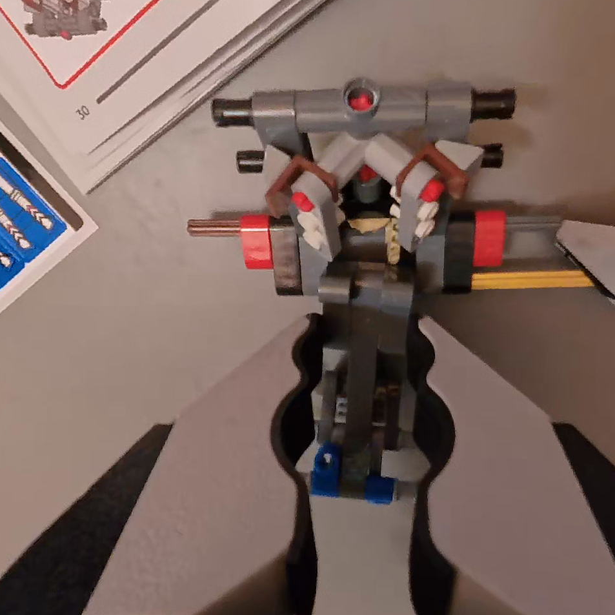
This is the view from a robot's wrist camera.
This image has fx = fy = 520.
Checking: how far is the yellow axle near (525, 280) from my camera right now? Report lengths in centimeters. Roughly is fine. Tell me briefly. About 15 cm from the camera.
What is the depth value of the grey lego assembly near (364, 188)? Report lengths in centimeters. Roughly is fine. Tell me briefly. About 14 cm.
What depth does the camera see the spot at (107, 283) at? Report lengths in centimeters. Roughly is fine. Answer in a sentence. That's 18 cm.
How far into the scene is the spot at (59, 241), counting from the camera? Report lengths in centimeters. Roughly is fine. Answer in a sentence. It's roughly 18 cm from the lens.
Estimate the camera's range to the spot at (469, 340). Report lengths in centimeters. Roughly is fine. Tell me briefly. Roughly 17 cm.
Could you estimate how far the spot at (437, 173) is from the camera? Report lengths in centimeters. Roughly is fine. Tell me briefly. Somewhere near 12 cm.
i need the depth for the spot at (248, 112)
Report lengths in centimeters. Roughly is fine. Answer in a sentence. Its depth is about 13 cm.
What distance separates the grey lego assembly near (364, 188) from the yellow axle near (525, 280)? Report lengths in centimeters. Roughly is fine. Answer in a sentence. It comes to 5 cm.
